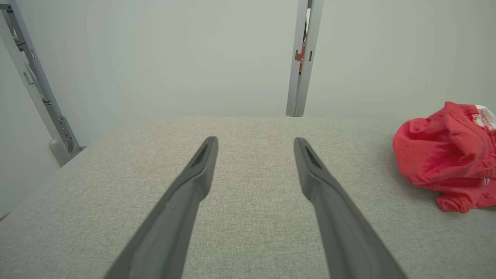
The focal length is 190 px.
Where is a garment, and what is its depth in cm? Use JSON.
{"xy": [443, 142], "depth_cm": 23.1}
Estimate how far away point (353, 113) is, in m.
0.814
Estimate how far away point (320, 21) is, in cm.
64.3
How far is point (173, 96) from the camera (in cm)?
77.4
